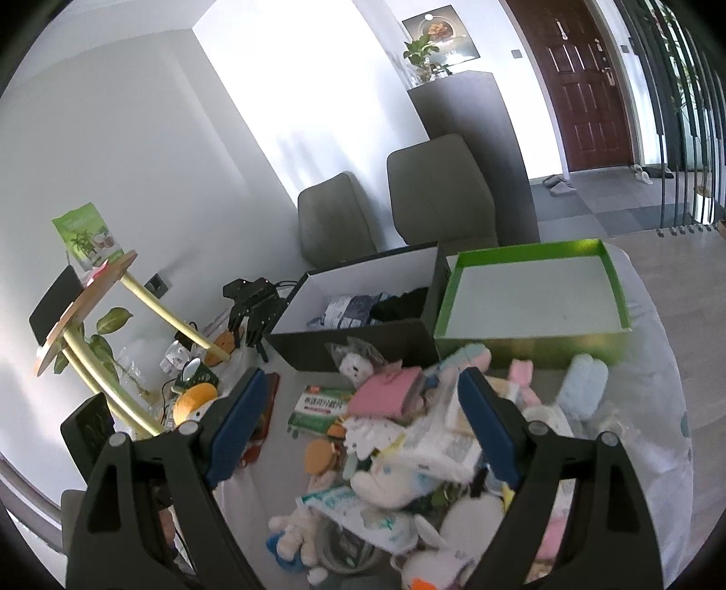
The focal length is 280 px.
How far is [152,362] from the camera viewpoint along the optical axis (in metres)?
0.796

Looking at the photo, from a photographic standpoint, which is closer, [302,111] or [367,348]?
[367,348]

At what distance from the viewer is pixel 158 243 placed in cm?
86.6

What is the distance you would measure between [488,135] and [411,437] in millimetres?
1249

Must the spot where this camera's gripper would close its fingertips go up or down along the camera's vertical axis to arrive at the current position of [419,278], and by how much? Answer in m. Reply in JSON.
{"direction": "up", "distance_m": 0.069}

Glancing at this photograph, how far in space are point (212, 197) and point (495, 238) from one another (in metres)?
1.306

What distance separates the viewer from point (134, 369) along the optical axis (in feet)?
2.205

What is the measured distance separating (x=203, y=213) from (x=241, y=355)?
72.2cm

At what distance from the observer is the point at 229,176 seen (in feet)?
3.787

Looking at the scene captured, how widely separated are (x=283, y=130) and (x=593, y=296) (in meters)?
1.521

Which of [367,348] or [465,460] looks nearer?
[465,460]

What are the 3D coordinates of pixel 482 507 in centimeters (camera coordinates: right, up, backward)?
(10.7, -19.1, -17.8)

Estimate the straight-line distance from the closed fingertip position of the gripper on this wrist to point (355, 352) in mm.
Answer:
289

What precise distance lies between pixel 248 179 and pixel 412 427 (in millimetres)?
1376

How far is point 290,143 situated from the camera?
1.309 metres

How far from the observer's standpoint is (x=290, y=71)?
104.9 cm

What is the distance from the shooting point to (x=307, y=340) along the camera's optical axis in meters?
0.451

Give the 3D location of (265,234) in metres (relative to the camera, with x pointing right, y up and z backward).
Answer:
(-0.492, 0.305, -1.320)

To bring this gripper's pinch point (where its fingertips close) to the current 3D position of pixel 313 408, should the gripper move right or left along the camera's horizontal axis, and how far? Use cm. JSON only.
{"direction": "left", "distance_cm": 8.2}

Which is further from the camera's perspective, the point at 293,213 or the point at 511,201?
the point at 293,213

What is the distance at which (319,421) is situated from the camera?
401 mm

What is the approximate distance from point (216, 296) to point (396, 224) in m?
0.898

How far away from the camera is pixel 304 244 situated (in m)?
1.495

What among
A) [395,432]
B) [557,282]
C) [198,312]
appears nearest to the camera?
[395,432]

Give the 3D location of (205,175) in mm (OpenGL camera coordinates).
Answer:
(-727, 550, -1045)

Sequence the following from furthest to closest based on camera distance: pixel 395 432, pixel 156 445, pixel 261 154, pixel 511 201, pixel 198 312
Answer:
pixel 261 154
pixel 511 201
pixel 198 312
pixel 395 432
pixel 156 445

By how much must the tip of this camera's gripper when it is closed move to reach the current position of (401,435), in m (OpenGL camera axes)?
(0.041, -0.115, -0.142)
